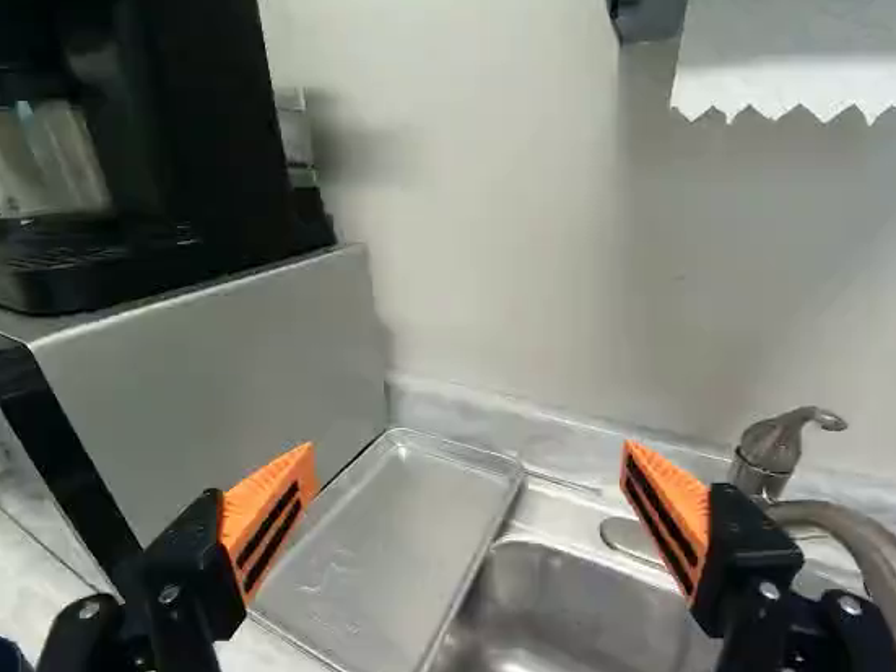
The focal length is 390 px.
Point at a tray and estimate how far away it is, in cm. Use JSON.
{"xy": [369, 583], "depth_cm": 42.0}
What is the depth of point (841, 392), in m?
0.409
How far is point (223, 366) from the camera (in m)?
0.348
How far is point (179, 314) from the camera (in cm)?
30.6
